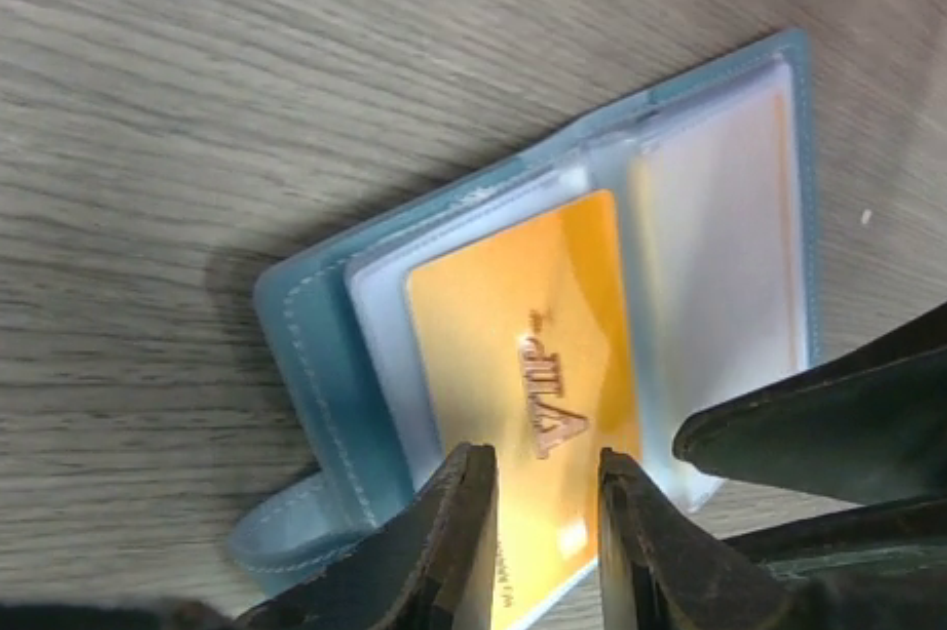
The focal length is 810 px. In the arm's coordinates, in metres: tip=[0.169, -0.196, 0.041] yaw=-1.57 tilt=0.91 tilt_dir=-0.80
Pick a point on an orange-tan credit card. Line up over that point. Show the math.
Orange-tan credit card: at (522, 329)
Going straight down, the gripper lands at: (489, 447)
Offset right in the image ≈ 0.009 m
Offset up in the image ≈ 0.023 m
Image right, in the arm's axes = (cos(yaw), sin(yaw)) = (cos(-1.57), sin(-1.57)) = (0.001, -1.000)
Image up, in the arm's axes = (-sin(yaw), cos(yaw)) = (1.000, 0.001)
Move = offset right × image right + offset up × image up = 0.009 × (0.001, -1.000) + 0.023 × (1.000, 0.001) = (0.023, -0.009) m
Target = tip + move = (0.169, -0.196) + (0.023, -0.009) = (0.192, -0.205) m
Length of the move = √(0.023² + (-0.009)²) = 0.025 m
Lined up already (within 0.02 m)? 0.025 ≥ 0.02, so no
